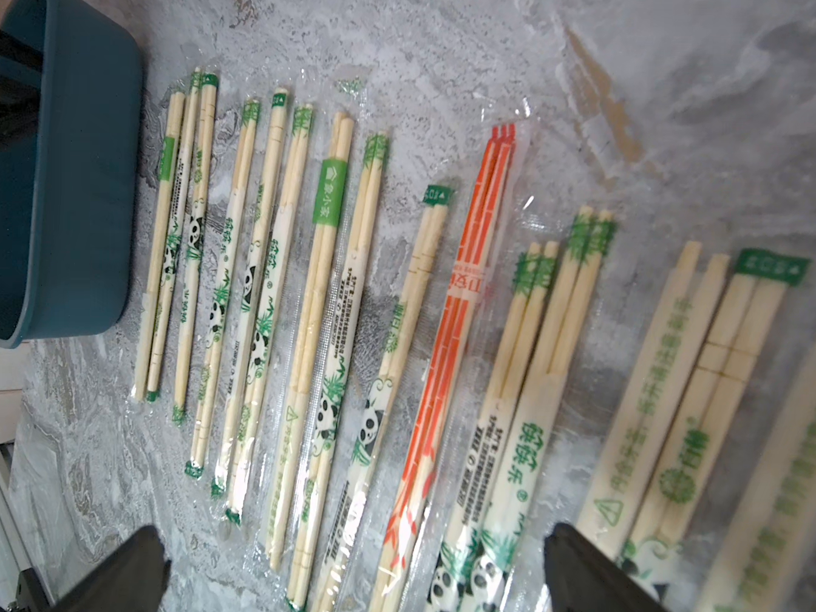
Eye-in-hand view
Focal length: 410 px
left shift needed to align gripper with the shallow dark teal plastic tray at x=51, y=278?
Yes.
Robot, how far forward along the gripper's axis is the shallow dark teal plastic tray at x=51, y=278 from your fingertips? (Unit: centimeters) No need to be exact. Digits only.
18
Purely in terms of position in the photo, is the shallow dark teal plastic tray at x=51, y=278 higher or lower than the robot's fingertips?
Higher.
